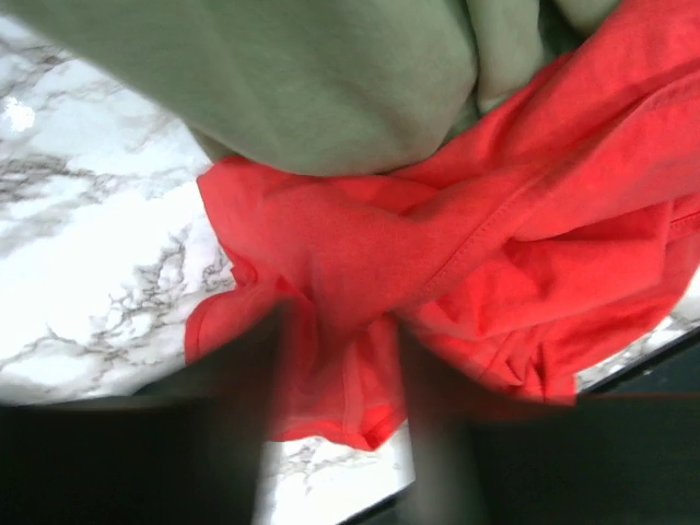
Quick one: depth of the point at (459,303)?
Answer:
It's roughly 170 mm from the lens.
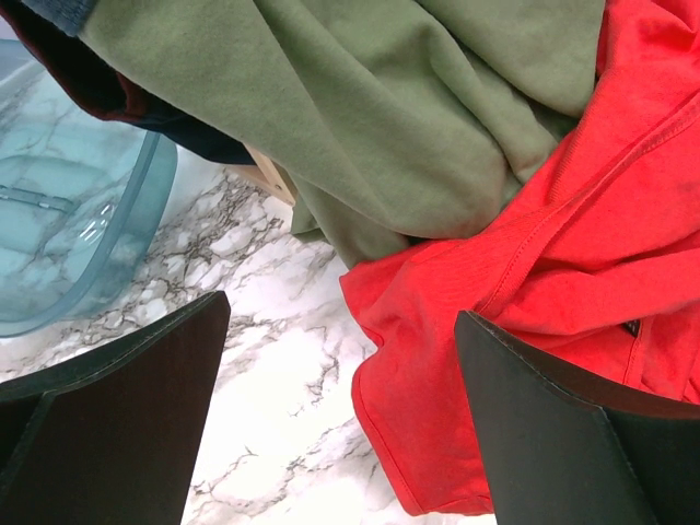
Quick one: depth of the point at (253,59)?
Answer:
It's roughly 143 mm from the lens.
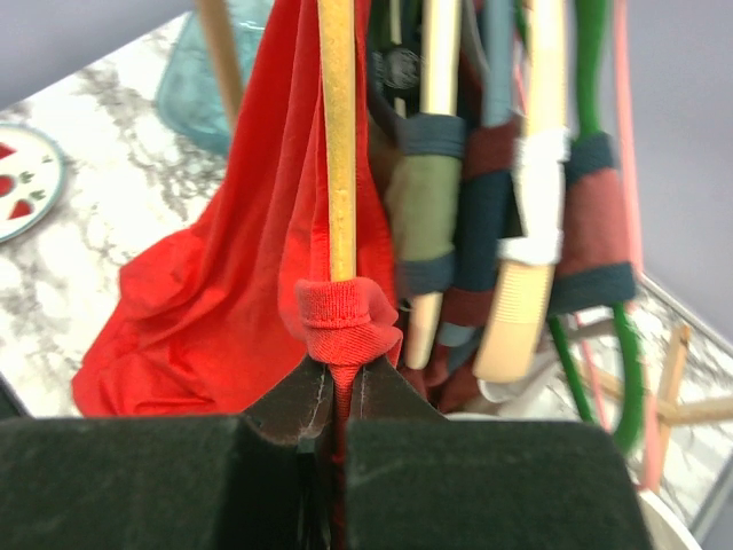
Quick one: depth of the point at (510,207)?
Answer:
It's roughly 158 mm from the lens.
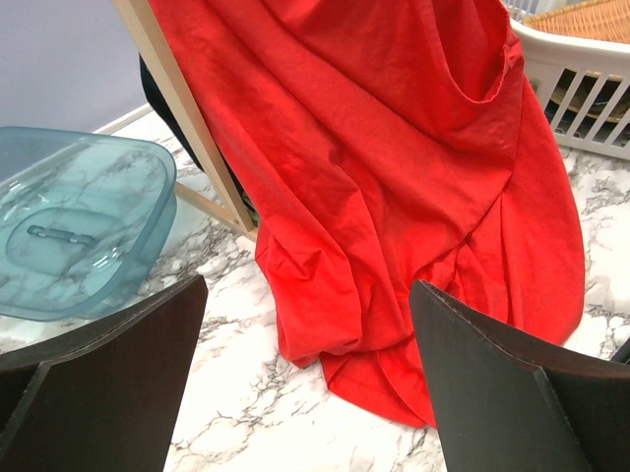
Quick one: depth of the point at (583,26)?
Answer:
It's roughly 539 mm from the lens.
